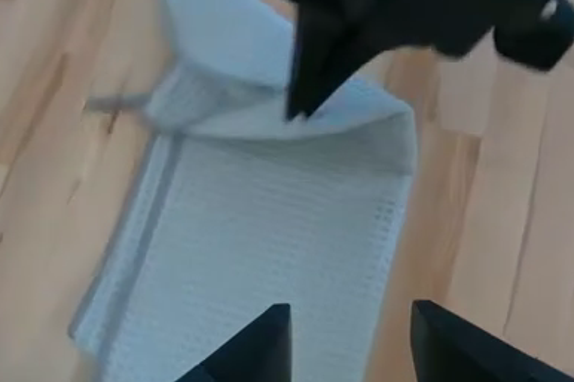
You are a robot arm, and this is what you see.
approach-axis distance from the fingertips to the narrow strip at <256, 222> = 21.3 cm
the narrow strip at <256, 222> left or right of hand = left
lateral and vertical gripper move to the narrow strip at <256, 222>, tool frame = 4.3 cm left, then 4.4 cm down
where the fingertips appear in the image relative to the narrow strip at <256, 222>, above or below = below
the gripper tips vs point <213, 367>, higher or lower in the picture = higher
